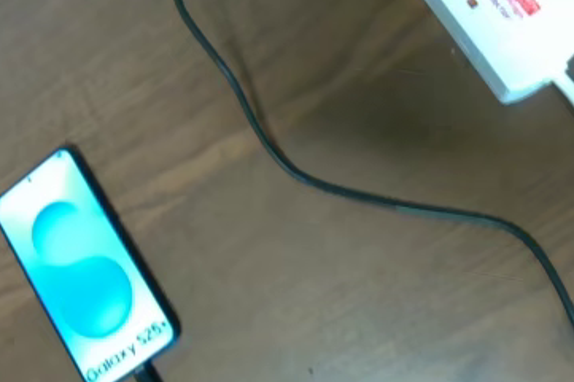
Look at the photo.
> To help someone find the white adapter at x=515, y=15, should I tell them to look right of the phone at x=108, y=311 in the image?
yes
> After the wrist spins the camera 180 degrees about its viewing axis, where does the white adapter at x=515, y=15 appear, right or left?
left
> Looking from the bottom of the picture upward, is the phone at x=108, y=311 seen earlier than the white adapter at x=515, y=15?
yes
> Suppose you stand behind the camera facing the same way. Which shoulder, left or right, is the phone at x=108, y=311 farther from?
right
